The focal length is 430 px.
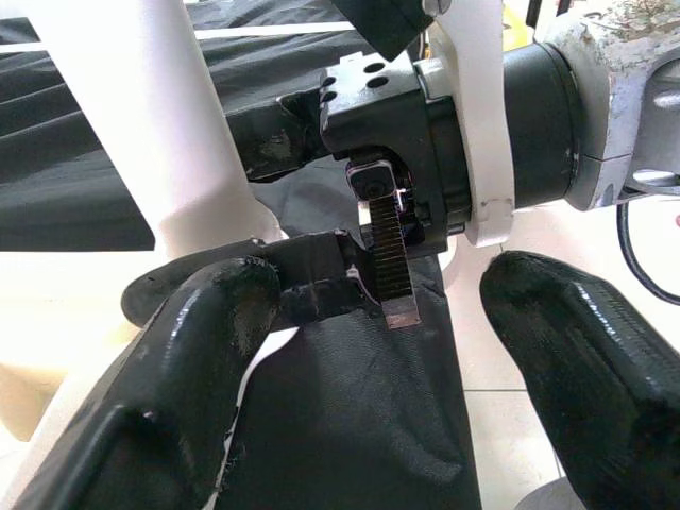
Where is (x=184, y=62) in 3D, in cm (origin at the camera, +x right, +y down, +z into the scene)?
(-4.2, -5.0, 11.0)

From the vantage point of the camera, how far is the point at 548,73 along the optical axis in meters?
0.107

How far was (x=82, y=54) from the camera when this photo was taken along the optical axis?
99mm

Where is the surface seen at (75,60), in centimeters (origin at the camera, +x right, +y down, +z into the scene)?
(-6.5, -4.6, 10.0)

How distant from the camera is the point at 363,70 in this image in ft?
0.409

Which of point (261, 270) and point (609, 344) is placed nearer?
point (609, 344)

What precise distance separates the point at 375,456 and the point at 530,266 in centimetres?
16.2

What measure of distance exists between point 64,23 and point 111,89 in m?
0.016

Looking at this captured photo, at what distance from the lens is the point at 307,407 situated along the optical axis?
0.231 meters

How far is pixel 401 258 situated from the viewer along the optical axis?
0.111 m

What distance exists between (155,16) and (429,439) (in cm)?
20.8

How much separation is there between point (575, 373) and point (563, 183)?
68 mm

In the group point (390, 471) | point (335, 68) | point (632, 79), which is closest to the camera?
point (632, 79)

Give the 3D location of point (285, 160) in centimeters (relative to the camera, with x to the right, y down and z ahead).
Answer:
(-2.2, -3.3, 15.3)

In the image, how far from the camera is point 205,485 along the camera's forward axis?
6.8cm

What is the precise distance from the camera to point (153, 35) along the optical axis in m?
0.103

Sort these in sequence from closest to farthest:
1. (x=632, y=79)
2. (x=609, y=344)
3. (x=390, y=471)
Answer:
(x=609, y=344) → (x=632, y=79) → (x=390, y=471)

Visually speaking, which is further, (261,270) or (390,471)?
(390,471)

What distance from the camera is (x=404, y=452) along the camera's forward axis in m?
0.212

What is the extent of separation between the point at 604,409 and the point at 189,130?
0.369 ft

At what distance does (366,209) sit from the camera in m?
0.116
